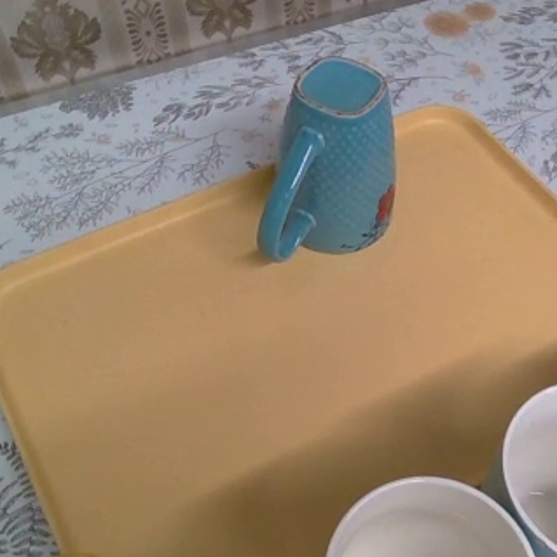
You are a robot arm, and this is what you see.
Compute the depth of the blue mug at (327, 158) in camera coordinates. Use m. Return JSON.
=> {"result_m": 0.396}
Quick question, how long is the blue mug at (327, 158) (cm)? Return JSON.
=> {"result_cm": 11.7}
